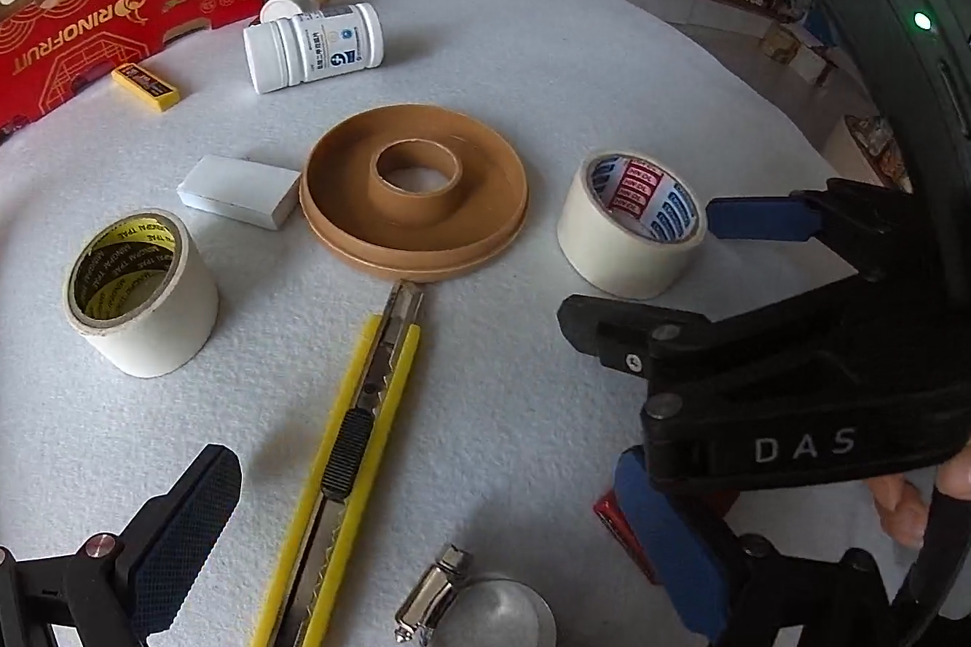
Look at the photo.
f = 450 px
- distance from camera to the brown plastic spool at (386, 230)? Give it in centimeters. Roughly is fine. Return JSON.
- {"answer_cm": 15}
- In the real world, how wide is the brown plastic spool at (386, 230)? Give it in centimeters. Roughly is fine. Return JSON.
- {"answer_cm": 8}
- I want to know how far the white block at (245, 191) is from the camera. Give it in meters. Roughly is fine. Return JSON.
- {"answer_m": 0.15}
